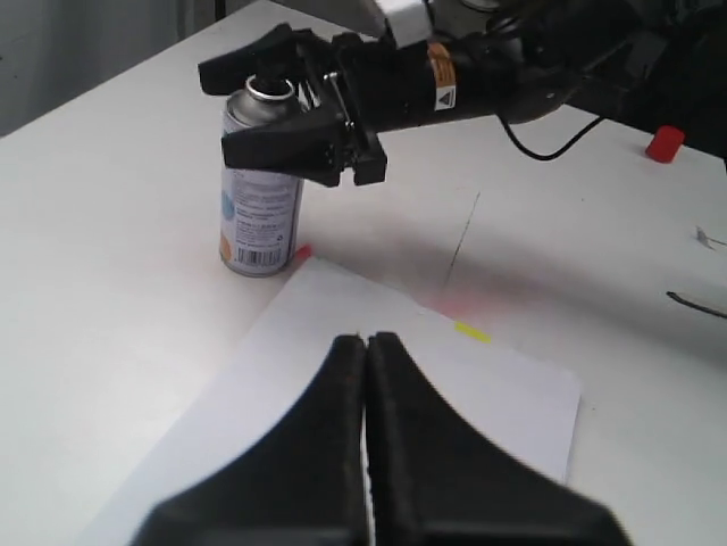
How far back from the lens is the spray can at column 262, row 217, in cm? 39.7 cm
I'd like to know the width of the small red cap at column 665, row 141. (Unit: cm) 3.5 cm
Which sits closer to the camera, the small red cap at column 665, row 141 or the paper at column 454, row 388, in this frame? The paper
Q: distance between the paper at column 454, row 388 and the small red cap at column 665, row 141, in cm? 51.1 cm
